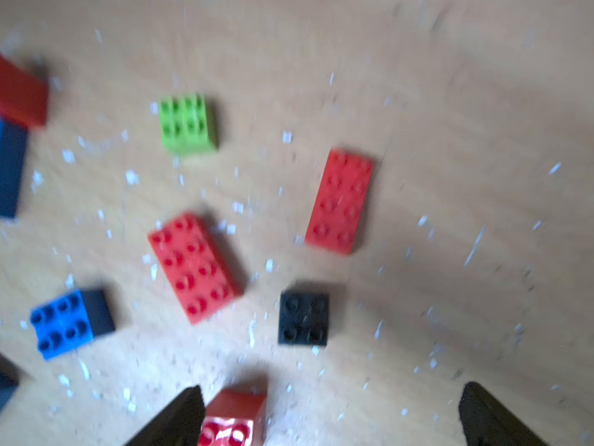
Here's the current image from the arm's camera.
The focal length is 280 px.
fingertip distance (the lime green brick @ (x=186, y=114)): 19 centimeters.
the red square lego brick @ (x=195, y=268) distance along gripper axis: 9 centimeters.
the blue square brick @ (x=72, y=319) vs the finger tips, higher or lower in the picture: Higher.
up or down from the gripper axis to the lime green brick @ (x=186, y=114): Up.
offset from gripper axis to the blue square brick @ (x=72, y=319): 16 centimeters left, 3 centimeters down.
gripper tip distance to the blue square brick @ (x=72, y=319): 17 centimeters.
